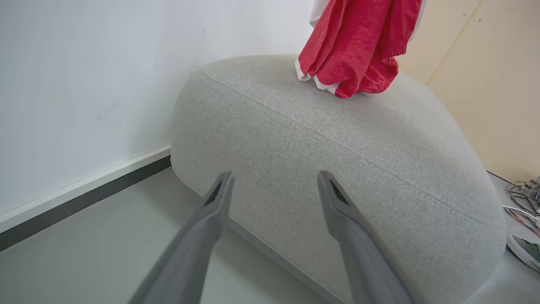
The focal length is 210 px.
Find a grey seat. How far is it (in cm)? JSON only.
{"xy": [338, 139], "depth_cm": 27.2}
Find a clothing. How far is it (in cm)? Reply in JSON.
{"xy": [359, 46], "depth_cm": 29.0}
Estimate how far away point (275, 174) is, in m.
0.295
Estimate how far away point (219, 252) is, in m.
0.437
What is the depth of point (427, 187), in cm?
24.3
